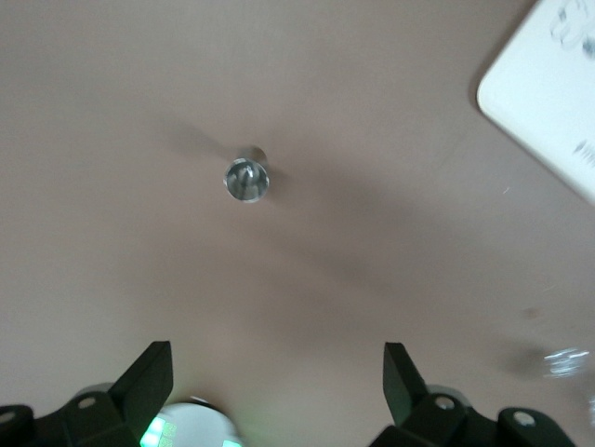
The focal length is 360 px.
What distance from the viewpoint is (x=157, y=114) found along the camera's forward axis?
0.463 metres

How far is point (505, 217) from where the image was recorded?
22.14 inches

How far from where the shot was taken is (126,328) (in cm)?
58.2

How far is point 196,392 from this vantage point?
64.6 cm

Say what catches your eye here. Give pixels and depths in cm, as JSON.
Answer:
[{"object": "tray", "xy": [549, 93], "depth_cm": 49.3}, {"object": "metal jigger", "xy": [247, 180], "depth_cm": 39.8}]

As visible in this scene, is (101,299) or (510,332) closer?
(101,299)

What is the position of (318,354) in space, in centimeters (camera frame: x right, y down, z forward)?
(3.2, 22.4, 63.6)

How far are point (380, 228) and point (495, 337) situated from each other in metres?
0.325

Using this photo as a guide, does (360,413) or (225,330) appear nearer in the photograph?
(225,330)

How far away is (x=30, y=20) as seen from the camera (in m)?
0.414

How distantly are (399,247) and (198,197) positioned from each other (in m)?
0.314

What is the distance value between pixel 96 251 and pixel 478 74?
591 millimetres

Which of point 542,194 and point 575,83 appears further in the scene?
point 542,194

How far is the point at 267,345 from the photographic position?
0.619m

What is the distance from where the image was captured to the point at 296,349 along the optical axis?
2.062 ft

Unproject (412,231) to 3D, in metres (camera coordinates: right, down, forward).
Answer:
(0.173, 0.006, 0.558)

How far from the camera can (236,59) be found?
446mm

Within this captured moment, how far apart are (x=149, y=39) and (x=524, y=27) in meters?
0.471
